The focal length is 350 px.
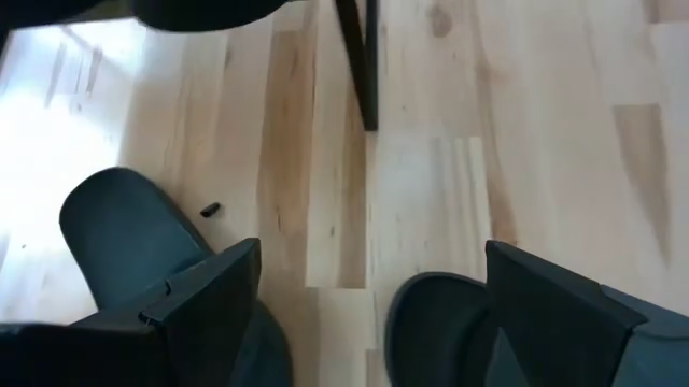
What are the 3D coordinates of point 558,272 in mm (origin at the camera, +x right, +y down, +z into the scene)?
(50, 18, 81)

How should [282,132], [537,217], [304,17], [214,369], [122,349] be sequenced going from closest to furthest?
[122,349] → [214,369] → [537,217] → [282,132] → [304,17]

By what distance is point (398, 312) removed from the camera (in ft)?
0.708

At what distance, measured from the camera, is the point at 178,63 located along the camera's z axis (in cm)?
33.4

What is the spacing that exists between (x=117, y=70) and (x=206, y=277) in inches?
14.20

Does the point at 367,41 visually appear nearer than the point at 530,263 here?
No

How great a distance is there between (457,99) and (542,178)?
0.090 meters

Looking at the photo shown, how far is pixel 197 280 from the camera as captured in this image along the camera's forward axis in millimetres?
75

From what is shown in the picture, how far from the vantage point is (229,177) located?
291 millimetres

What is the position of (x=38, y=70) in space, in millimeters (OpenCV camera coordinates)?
(-320, -131, 358)

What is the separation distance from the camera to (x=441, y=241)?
25.3 centimetres

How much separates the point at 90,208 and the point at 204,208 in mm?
82

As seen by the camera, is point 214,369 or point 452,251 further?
point 452,251

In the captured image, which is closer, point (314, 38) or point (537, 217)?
point (537, 217)

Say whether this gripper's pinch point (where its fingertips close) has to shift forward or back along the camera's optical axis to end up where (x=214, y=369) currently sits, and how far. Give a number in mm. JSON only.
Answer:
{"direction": "back", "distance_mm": 32}

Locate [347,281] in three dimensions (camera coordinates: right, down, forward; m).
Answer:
(0.000, 0.062, 0.254)

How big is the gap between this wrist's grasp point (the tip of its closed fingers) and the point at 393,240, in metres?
0.151

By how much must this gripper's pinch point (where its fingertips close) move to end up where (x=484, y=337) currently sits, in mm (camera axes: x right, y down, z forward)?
(76, 69, 107)

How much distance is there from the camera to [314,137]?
291 mm

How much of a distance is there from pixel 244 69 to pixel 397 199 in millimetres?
187

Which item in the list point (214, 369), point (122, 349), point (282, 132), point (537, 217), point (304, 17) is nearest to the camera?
point (122, 349)

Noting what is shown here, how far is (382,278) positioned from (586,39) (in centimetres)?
25.6

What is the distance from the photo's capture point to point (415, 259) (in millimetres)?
252

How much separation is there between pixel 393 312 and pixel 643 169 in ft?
0.684

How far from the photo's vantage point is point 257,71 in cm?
31.8

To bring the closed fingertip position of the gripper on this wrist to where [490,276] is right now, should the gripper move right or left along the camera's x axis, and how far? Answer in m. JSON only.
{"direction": "right", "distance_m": 0.032}

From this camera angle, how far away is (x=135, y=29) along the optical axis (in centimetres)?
35.6
